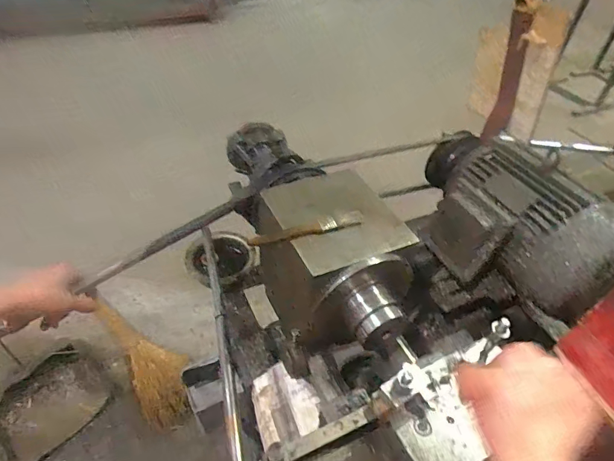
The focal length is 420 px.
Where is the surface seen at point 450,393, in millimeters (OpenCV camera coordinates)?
(170, 194, 501)

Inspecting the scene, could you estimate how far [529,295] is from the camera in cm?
67.8

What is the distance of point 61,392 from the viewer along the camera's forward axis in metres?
1.39

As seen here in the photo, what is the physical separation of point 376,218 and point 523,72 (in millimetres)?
588

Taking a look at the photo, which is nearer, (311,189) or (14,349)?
(311,189)

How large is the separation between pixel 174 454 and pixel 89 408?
33.3 cm

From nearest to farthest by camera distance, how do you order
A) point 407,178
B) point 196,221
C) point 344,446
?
1. point 344,446
2. point 196,221
3. point 407,178

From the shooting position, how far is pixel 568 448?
30.2cm

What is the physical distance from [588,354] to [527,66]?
2.039 feet

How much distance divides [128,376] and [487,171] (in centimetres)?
132.9

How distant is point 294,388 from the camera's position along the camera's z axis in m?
0.68

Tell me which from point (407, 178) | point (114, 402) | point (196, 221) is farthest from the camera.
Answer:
point (114, 402)

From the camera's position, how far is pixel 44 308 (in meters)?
0.53

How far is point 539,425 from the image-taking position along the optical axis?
30.3 cm

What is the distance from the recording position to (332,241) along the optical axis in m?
0.54

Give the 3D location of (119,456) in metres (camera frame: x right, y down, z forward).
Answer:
(-0.578, 0.695, 1.298)

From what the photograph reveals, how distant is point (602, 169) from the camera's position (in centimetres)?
122.2

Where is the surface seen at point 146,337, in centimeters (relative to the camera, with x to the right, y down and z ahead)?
(-60.0, 40.1, 158.0)

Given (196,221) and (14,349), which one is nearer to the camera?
(196,221)

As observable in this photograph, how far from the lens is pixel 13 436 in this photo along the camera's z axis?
50.10 inches

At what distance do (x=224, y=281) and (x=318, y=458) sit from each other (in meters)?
0.41

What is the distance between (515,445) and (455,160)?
0.62 metres

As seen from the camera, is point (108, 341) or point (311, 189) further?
point (108, 341)
